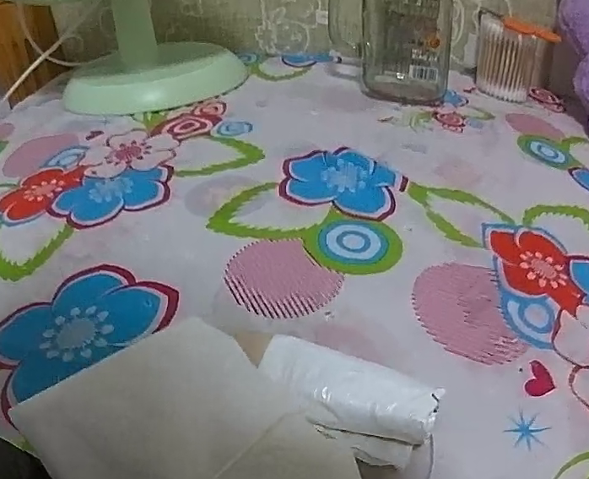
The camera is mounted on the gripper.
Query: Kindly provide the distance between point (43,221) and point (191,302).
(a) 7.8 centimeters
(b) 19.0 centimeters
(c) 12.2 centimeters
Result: (c) 12.2 centimeters
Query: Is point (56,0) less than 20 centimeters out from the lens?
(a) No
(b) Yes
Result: (a) No
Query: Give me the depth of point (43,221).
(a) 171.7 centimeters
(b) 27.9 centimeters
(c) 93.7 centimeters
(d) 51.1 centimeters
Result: (b) 27.9 centimeters
